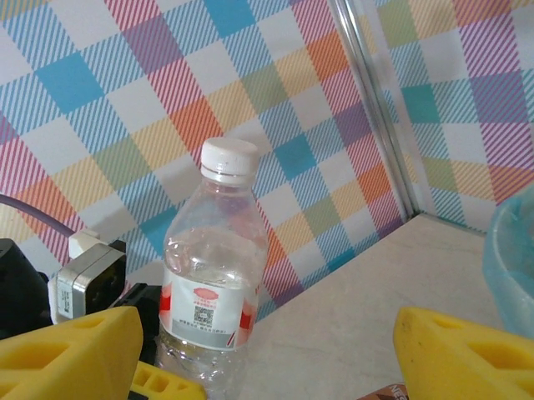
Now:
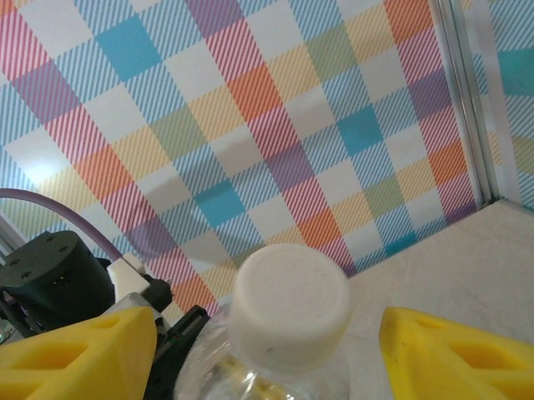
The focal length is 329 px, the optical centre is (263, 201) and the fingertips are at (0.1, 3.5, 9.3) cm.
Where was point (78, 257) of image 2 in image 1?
[13, 258]
